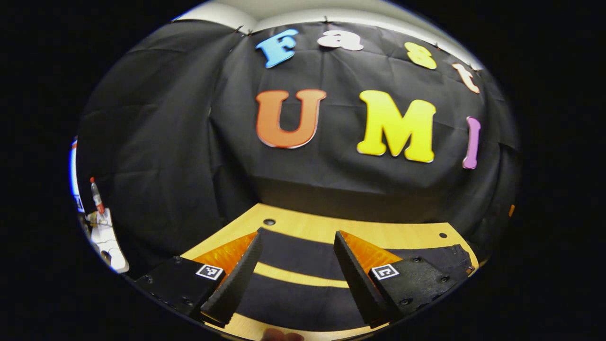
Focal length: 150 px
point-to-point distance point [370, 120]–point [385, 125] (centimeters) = 6.0
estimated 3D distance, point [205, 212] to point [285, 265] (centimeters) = 57.7
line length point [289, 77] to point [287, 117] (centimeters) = 22.2
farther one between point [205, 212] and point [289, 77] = point [205, 212]
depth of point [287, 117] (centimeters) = 55.6
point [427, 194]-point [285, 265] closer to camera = point [285, 265]
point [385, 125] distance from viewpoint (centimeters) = 46.6
